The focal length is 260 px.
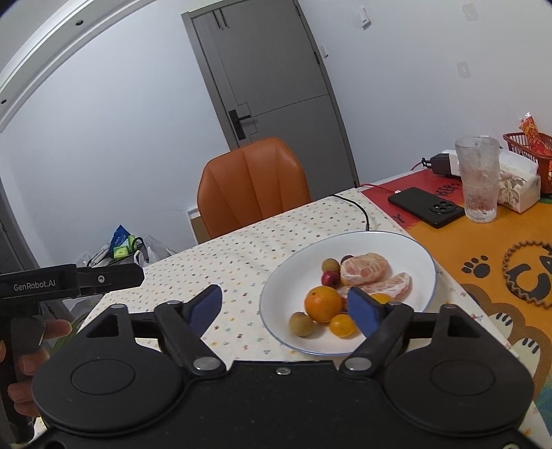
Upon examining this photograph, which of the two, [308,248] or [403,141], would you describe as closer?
[308,248]

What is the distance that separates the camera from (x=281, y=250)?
47.8 cm

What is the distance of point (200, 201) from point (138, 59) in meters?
1.518

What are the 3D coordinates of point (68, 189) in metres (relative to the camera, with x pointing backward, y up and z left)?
(-1.748, 0.355, 2.002)

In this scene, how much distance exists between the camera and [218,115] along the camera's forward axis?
1.765 metres

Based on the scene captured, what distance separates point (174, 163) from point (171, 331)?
204.3cm

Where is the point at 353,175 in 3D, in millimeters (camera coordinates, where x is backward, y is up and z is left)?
(-2072, 437, -584)

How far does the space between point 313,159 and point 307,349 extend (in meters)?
1.892

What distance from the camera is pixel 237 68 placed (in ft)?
5.380

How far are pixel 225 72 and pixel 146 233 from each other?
1.484 m

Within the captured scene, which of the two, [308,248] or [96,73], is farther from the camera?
[96,73]

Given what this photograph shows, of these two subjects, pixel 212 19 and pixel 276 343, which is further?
pixel 212 19

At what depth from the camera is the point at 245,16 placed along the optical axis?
147.5cm

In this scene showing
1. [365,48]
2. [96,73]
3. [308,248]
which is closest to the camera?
[308,248]

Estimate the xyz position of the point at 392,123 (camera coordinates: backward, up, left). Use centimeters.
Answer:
(-117.3, 53.9, -56.4)

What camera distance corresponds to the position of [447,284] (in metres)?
0.254

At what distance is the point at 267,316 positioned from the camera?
0.911 ft

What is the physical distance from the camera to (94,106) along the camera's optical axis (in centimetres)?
154.6

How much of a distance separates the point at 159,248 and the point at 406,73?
6.447 feet

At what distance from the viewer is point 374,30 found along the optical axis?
88.0 cm

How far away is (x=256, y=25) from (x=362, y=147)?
1.262 metres

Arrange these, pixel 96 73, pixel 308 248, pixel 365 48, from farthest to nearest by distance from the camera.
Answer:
pixel 96 73, pixel 365 48, pixel 308 248

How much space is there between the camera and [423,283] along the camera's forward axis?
0.247 m
